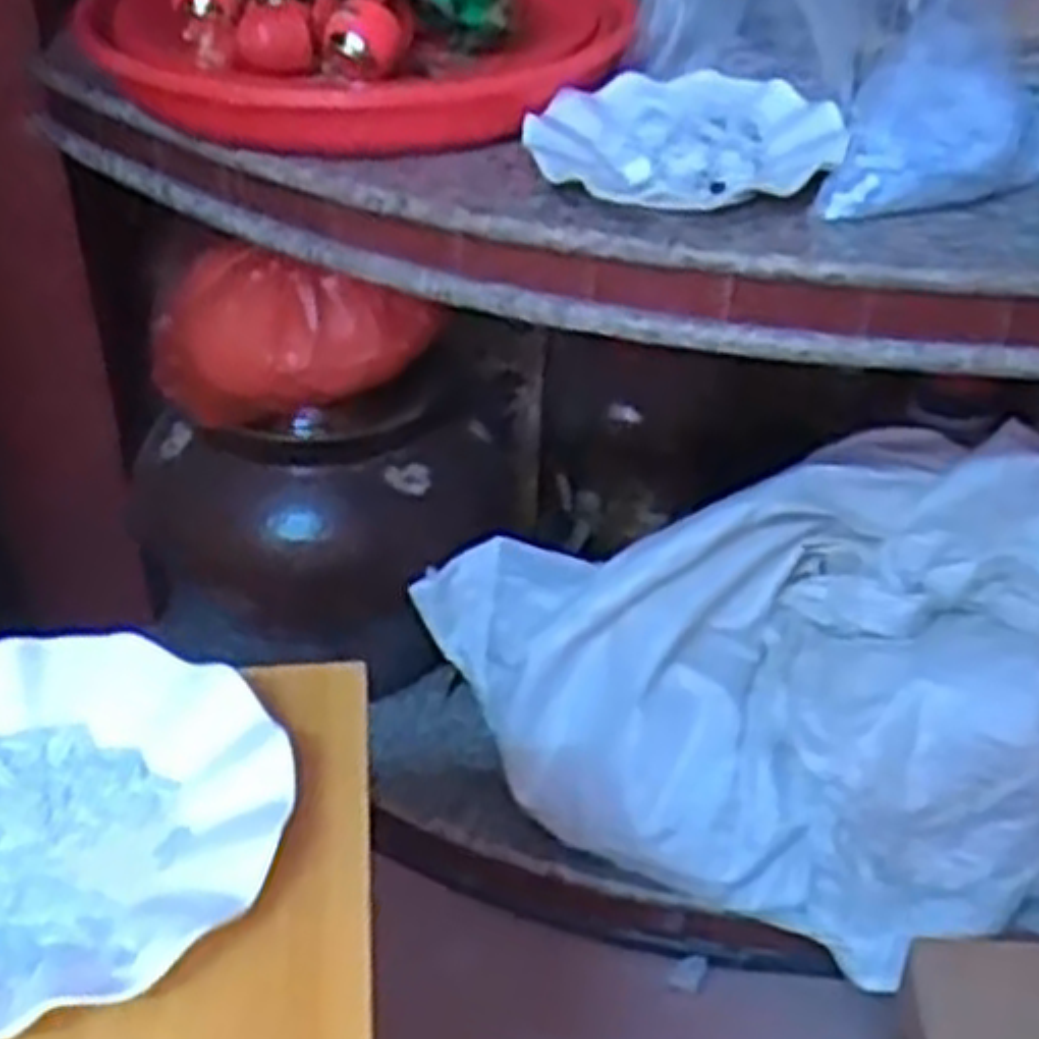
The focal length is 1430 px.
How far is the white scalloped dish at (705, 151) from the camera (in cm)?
87.2
